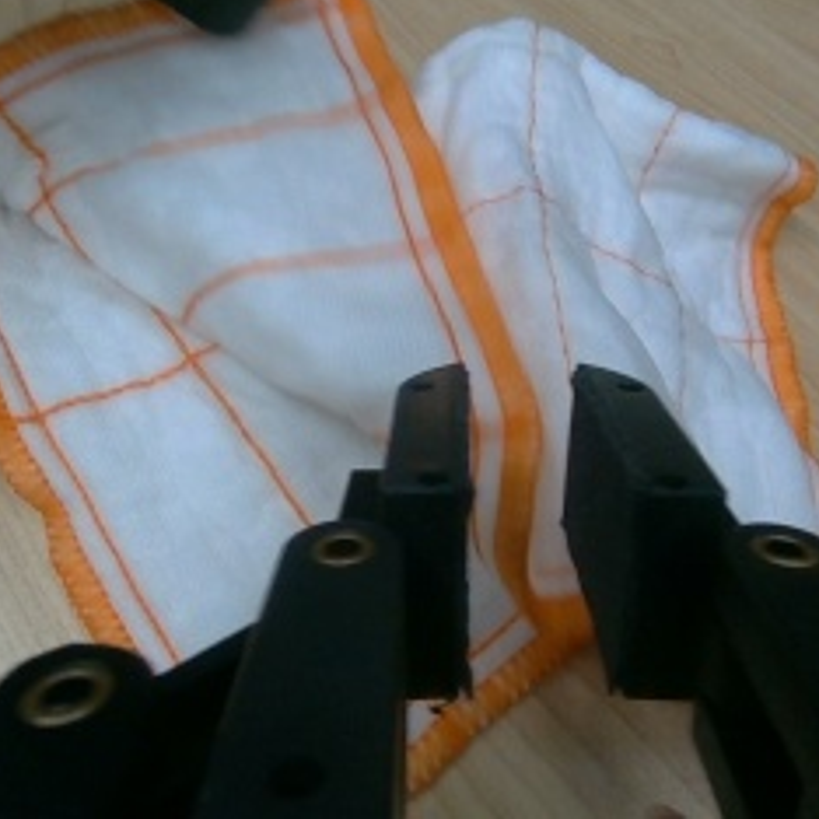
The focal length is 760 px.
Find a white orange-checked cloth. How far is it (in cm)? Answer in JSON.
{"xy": [250, 232], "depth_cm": 16.5}
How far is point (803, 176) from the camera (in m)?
0.204
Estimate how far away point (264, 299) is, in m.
0.160
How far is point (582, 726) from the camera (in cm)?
14.3
